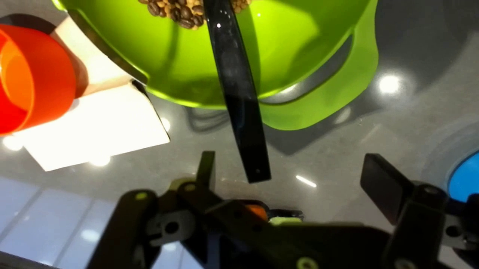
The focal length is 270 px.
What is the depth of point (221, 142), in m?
0.31
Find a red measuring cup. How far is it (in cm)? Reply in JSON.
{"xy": [55, 75], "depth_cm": 22.4}
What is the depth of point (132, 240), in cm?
8.4
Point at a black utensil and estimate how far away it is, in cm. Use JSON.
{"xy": [240, 101], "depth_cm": 17.8}
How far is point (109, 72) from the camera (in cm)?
26.3
